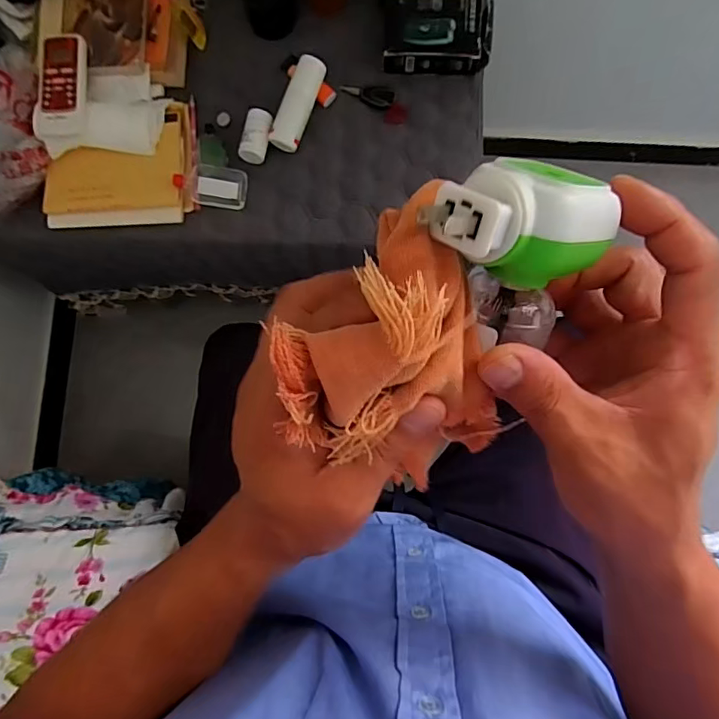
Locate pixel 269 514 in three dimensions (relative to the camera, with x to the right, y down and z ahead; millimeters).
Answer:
(-41, 70, 229)

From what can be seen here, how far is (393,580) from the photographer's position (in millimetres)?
358

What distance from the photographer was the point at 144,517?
2.194 feet

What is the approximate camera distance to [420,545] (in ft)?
1.34

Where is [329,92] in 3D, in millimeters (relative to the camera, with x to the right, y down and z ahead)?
(-40, -353, 671)

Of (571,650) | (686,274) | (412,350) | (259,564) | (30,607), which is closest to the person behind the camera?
(412,350)

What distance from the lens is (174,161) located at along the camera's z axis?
26.21 inches

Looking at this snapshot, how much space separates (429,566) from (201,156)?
1.890ft

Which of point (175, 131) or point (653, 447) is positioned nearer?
point (653, 447)

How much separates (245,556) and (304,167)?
56.1 centimetres

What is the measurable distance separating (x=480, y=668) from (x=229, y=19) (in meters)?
0.81

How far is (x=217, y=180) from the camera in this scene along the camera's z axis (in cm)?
66.3

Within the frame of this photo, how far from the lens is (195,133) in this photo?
677 millimetres

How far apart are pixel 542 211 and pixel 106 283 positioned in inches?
34.48

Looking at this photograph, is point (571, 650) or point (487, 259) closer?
point (487, 259)

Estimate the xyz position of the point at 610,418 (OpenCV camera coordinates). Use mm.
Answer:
(101, 24, 205)

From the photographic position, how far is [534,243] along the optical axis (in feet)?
0.59

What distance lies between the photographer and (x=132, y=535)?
0.63 meters

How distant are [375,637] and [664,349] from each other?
0.21 m

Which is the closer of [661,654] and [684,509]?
[684,509]

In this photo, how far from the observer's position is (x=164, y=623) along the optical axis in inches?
11.08

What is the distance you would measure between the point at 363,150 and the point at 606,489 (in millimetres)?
591

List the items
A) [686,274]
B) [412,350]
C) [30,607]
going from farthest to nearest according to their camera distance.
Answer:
1. [30,607]
2. [686,274]
3. [412,350]
